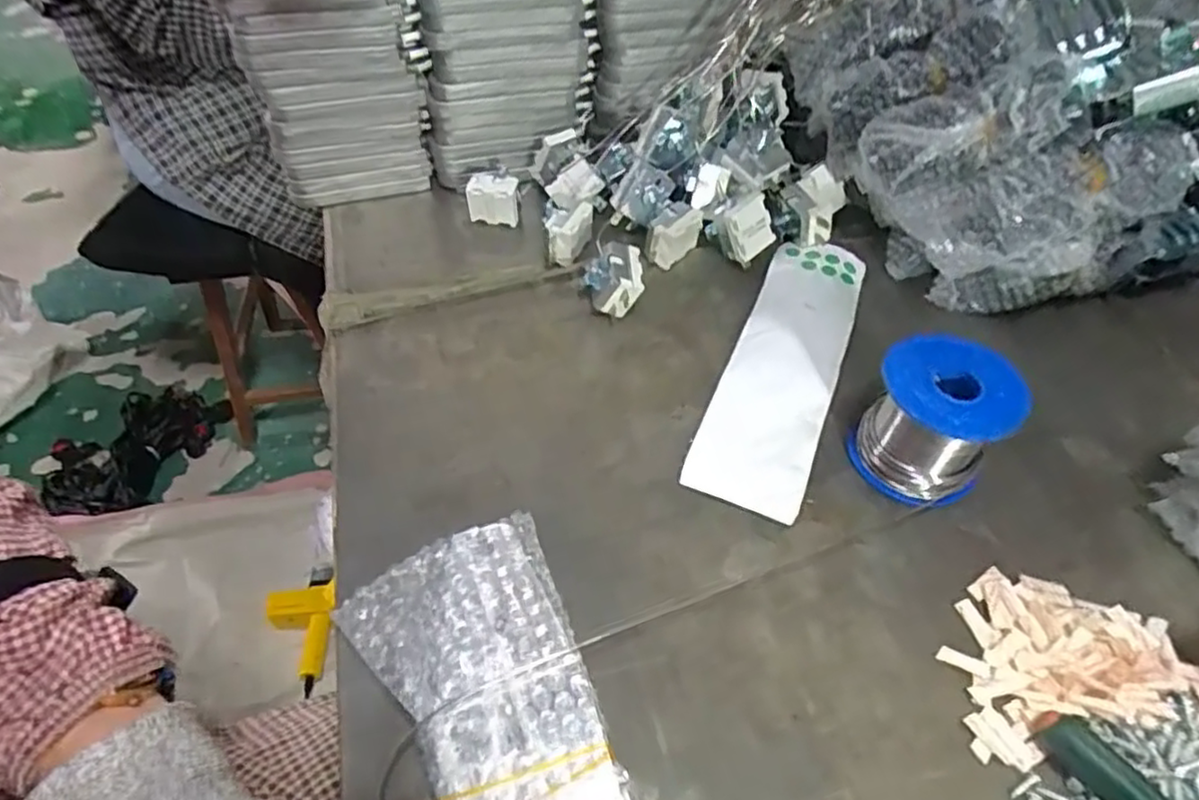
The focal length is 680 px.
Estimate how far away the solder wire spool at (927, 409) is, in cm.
34.2
